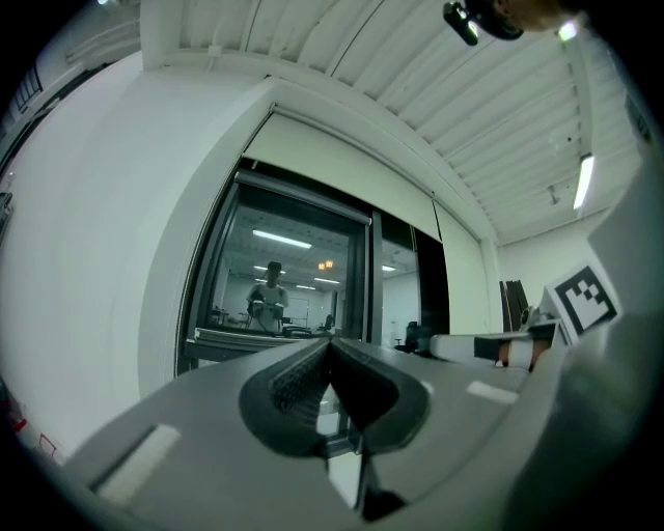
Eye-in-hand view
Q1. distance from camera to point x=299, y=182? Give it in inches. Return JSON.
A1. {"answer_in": 28.8}

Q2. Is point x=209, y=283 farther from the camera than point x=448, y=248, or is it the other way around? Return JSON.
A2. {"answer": "point x=448, y=248"}

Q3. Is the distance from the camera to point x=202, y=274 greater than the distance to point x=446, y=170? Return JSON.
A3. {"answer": false}

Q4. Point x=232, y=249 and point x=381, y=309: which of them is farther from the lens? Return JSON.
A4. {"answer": "point x=381, y=309"}

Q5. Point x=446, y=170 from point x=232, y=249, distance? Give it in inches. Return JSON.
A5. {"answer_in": 76.5}

